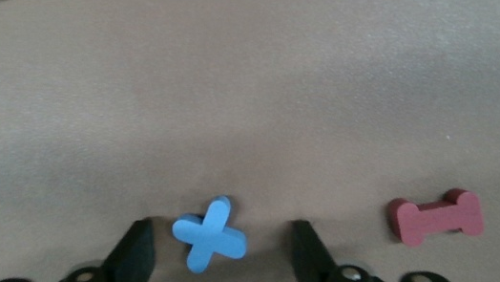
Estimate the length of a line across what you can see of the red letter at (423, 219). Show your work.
Actual span ≈ 3.5 cm
Edges: (389, 225), (481, 209)
Apparent span = √((481 - 389)² + (225 - 209)²) = 93 px
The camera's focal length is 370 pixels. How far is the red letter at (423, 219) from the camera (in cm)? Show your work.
Distance from the camera = focal length · actual span / apparent span = 370 · 3.5 / 93 = 13.9 cm
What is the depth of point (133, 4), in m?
0.157
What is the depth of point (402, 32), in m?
0.152
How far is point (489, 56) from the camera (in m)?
0.151
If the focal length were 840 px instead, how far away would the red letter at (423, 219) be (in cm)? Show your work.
Distance from the camera = focal length · actual span / apparent span = 840 · 3.5 / 93 = 31.6 cm
